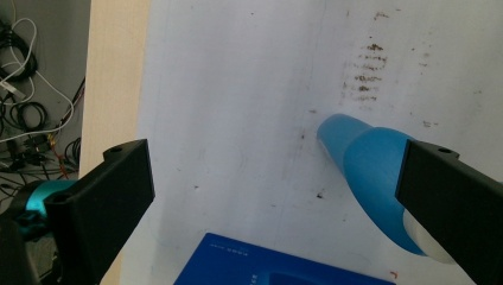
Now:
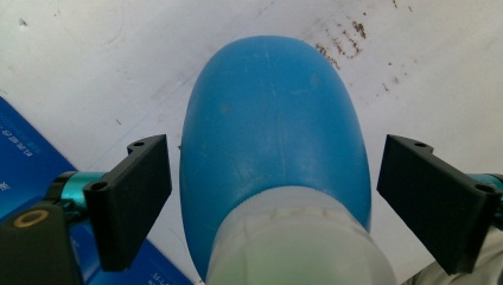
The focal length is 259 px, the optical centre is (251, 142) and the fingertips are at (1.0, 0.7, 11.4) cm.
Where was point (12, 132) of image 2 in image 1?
[230, 247]
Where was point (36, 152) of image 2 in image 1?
[247, 251]
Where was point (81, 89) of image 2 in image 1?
[243, 201]
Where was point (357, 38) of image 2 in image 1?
[377, 53]
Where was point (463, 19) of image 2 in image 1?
out of view
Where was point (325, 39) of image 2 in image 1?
[358, 70]
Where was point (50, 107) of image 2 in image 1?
[234, 222]
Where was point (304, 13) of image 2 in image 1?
[333, 67]
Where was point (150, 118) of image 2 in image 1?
[289, 191]
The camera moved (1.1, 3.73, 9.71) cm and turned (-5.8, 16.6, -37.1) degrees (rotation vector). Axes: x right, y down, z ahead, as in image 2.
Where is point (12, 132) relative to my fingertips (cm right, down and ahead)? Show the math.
Same point in image 1: (230, 247)
Lens distortion: small
Corrected for the turn = (230, 247) rotated by (5.8, -16.6, 37.1) degrees = (100, 168)
Parallax in x = 100 − 12 = 88 px
Pixels from centre = 100 − 251 = -151 px
Depth = (focal length × move right − pixels from centre × move ahead) / parallax = (259 × 1.1 − (-151) × 9.71) / 88 = (284.9 − (-1466.21)) / 88 = 1751.11 / 88 = 19.9 cm
Right of the camera ≈ -18.6 cm
Down from the camera ≈ -0.8 cm
Offset = (right, down, depth) − fingertips = (-18.6, -0.8, 19.9) − (1.0, 0.7, 11.4) = (-19.6, -1.5, 8.5) cm
Between the fingers? no
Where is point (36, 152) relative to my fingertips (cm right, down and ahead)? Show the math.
Same point in image 1: (247, 251)
Lens distortion: small
Corrected for the turn = (247, 251) rotated by (5.8, -16.6, 37.1) degrees = (114, 181)
Parallax in x = 114 − 36 = 78 px
Pixels from centre = 114 − 251 = -137 px
Depth = (focal length × move right − pixels from centre × move ahead) / parallax = (259 × 1.1 − (-137) × 9.71) / 78 = (284.9 − (-1330.27)) / 78 = 1615.17 / 78 = 20.7 cm
Right of the camera ≈ -17.5 cm
Down from the camera ≈ 0.8 cm
Offset = (right, down, depth) − fingertips = (-17.5, 0.8, 20.7) − (1.0, 0.7, 11.4) = (-18.5, 0.1, 9.3) cm
Between the fingers? no
